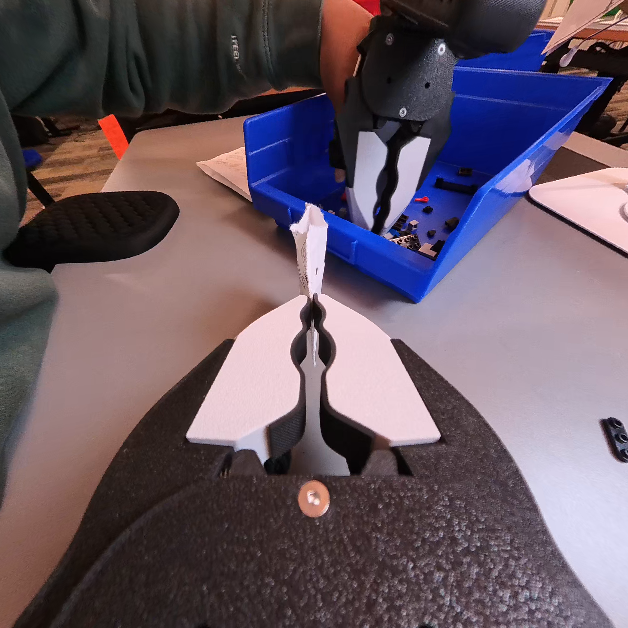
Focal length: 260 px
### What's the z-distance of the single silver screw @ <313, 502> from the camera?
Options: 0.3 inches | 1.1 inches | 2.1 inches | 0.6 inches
2.1 inches

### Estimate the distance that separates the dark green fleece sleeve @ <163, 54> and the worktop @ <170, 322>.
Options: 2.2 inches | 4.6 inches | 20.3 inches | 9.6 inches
9.6 inches

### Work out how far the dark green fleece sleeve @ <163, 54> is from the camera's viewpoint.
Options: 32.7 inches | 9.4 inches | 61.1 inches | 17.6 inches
9.4 inches

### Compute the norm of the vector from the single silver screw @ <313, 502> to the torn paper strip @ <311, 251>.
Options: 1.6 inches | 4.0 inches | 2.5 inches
4.0 inches

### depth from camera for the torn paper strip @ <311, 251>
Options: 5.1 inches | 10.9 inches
5.1 inches

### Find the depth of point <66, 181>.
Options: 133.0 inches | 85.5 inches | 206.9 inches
85.5 inches

